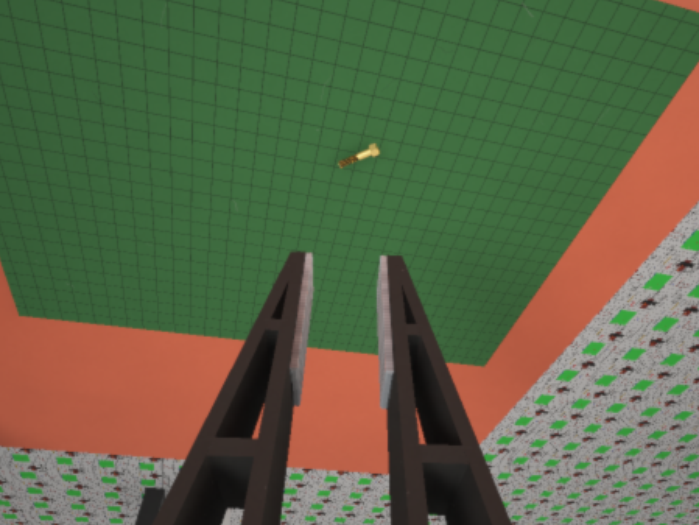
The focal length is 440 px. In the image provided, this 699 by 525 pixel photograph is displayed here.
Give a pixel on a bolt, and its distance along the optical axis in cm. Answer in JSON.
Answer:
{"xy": [361, 155], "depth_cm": 23.5}

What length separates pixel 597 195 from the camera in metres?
0.265

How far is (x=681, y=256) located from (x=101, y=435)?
155.9 cm

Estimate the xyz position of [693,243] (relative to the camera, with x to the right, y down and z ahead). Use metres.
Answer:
(1.028, -0.059, 1.317)

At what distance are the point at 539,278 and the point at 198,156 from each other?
0.776ft

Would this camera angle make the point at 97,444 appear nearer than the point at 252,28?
No

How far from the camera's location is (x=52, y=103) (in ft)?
0.707

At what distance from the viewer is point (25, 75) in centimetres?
20.6

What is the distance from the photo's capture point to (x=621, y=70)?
21.4 centimetres

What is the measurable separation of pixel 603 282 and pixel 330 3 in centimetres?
26.5

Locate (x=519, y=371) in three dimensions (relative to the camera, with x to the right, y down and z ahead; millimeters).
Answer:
(148, 94, 392)

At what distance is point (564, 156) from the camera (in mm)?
246

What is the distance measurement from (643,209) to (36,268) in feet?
1.273

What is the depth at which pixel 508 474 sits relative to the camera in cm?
236.1

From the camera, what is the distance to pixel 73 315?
0.319 meters

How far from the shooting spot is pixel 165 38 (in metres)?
0.197
